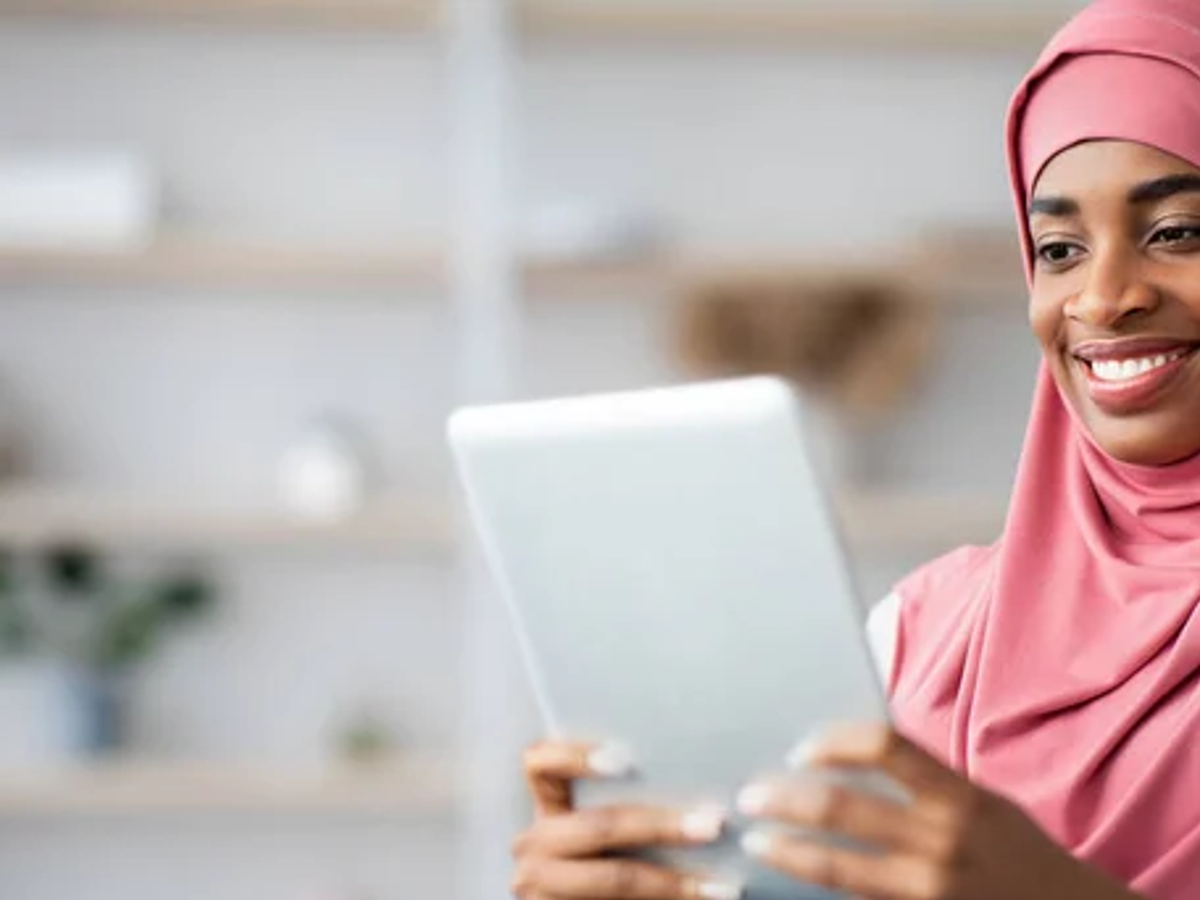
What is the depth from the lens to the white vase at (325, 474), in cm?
373.4
